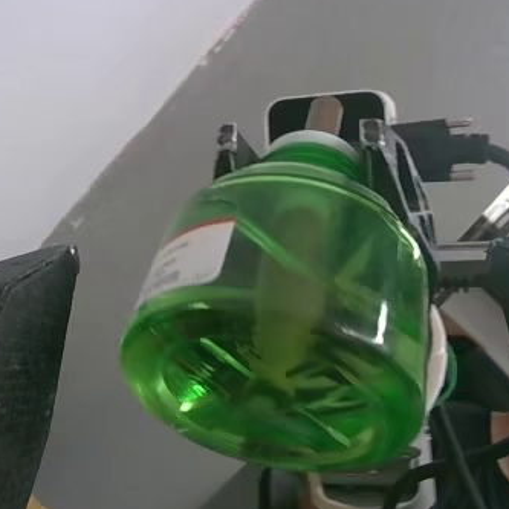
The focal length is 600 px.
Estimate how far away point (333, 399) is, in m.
0.094
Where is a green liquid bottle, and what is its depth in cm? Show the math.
Position in the image: (275, 346)
Edges: (143, 290), (427, 308)
Apparent size = sqrt((427 - 143)**2 + (308 - 290)**2) = 285 px
True size ~ 4.5 cm
Depth = focal length * true size / apparent size = 600 * 4.5 / 285 = 9.5 cm
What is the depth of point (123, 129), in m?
0.639
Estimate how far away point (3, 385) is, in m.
0.071
